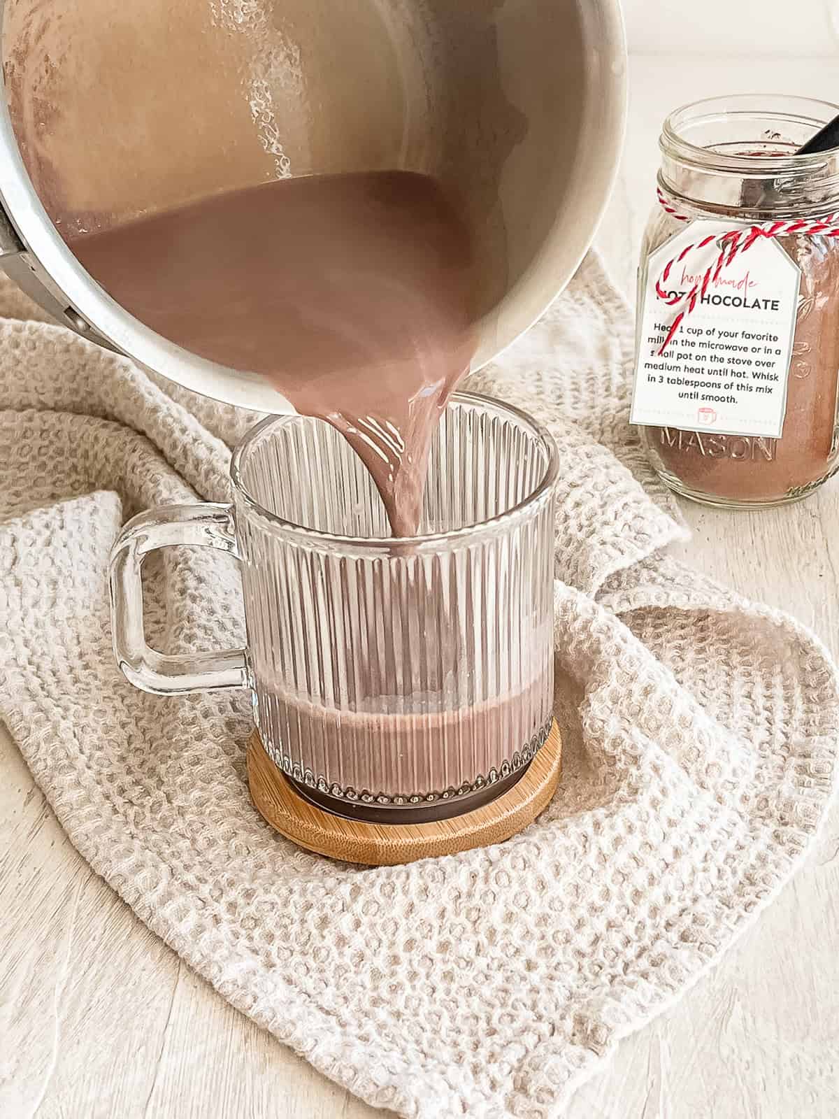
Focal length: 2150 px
Between the hot chocolate in mug seen at (376, 613) and the paper tag seen at (717, 340), which is further from where the shot was taken? Tell me briefly.
The paper tag.
In the real world, how long is the wooden coaster seen at (402, 836)? No need to be exact. Tell me briefly.
Somewhere around 78 mm.
What is the distance between the camera and the wooden coaster seen at (402, 836)? No need to be exact. Tell me briefly.
Approximately 590 mm.
